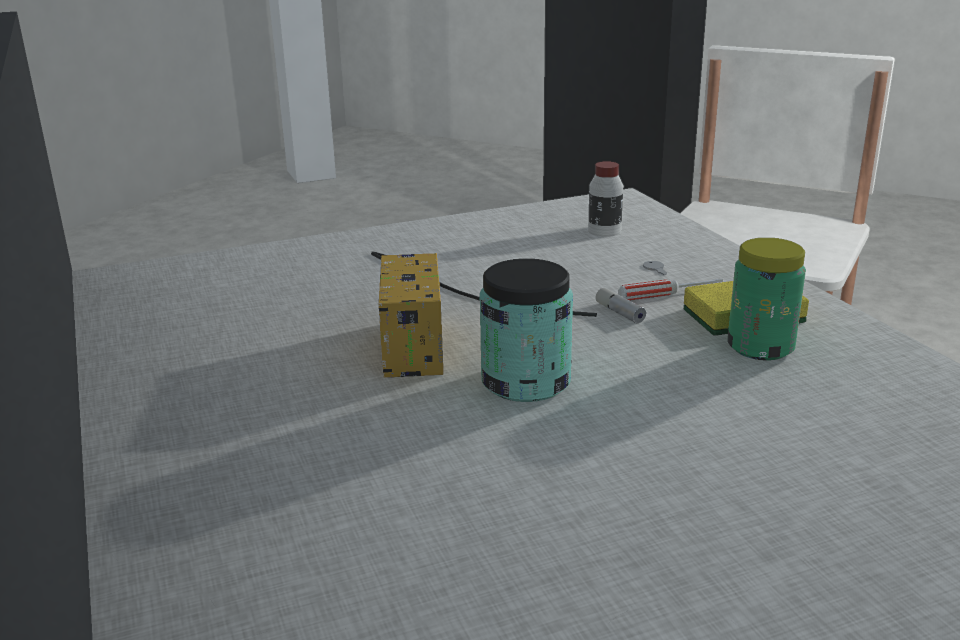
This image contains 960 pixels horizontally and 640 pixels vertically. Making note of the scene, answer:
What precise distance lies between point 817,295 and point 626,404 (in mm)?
343

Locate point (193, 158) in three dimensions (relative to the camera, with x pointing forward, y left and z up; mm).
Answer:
(4276, 1271, 717)

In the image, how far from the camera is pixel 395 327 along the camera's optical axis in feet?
2.981

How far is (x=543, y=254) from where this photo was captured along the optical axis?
1.219 m

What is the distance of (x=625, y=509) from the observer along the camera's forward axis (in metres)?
0.734

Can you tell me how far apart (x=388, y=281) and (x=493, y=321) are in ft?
0.459

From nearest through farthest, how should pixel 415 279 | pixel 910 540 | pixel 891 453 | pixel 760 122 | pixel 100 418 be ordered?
pixel 910 540 < pixel 891 453 < pixel 100 418 < pixel 415 279 < pixel 760 122

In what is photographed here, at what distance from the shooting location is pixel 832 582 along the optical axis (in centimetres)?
65.6

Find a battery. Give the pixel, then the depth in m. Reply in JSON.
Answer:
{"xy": [621, 305], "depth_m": 1.039}

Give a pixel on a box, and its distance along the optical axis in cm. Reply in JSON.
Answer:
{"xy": [410, 315], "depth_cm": 90.5}

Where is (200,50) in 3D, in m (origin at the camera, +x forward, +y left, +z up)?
(4.191, 1.216, 1.172)

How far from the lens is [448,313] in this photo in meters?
1.063

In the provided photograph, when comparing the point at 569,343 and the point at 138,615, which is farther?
the point at 569,343

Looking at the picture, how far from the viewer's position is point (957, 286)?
3110mm

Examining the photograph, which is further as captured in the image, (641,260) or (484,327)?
(641,260)

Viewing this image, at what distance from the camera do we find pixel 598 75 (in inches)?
123.97

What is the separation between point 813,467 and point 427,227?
68.3 cm

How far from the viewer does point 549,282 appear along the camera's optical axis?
2.788ft

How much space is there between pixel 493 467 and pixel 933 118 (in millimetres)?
3635
